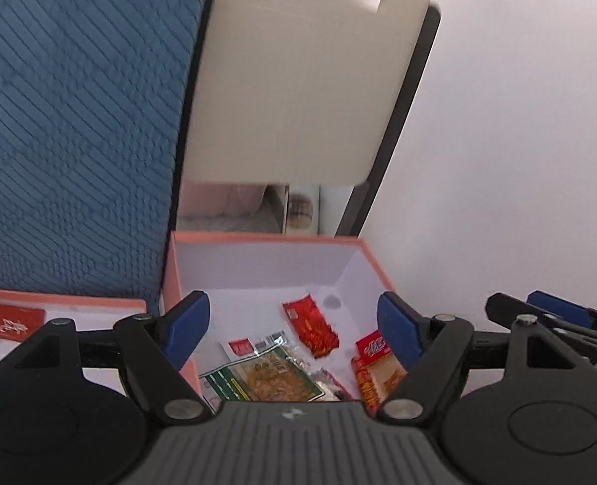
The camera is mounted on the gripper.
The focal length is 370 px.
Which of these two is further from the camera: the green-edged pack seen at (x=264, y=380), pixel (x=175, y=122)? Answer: The green-edged pack seen at (x=264, y=380) is the more distant one.
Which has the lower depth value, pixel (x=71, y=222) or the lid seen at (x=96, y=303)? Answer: The nearer one is pixel (x=71, y=222).
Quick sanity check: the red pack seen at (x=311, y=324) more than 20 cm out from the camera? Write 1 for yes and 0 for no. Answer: 1
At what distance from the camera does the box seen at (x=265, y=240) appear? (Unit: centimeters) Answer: Roughly 51.9 cm.
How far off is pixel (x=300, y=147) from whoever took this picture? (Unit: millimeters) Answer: 493 mm, roughly.
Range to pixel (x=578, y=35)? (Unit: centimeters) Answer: The depth is 35.4 cm.
